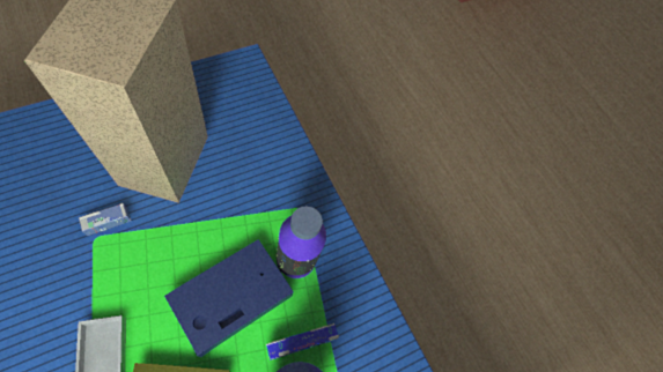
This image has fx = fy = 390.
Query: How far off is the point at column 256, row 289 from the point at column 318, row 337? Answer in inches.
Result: 3.5 inches.
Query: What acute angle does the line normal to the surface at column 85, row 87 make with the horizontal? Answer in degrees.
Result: 0°.
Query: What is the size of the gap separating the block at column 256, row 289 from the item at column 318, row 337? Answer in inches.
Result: 1.2 inches.
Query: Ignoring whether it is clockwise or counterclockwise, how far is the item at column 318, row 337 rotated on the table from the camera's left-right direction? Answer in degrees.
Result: 18°.
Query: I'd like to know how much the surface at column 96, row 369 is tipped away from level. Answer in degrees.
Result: 0°.
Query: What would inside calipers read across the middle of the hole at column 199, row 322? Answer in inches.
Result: 0.6 inches.
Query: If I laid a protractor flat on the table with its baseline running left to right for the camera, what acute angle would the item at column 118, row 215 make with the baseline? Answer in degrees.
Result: 26°.
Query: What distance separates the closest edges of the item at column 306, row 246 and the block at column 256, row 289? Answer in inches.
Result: 0.2 inches.
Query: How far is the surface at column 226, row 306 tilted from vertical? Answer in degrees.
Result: 89°.
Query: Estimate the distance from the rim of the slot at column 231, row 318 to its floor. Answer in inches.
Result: 0.5 inches.
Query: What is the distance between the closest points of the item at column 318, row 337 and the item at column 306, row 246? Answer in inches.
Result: 2.6 inches.
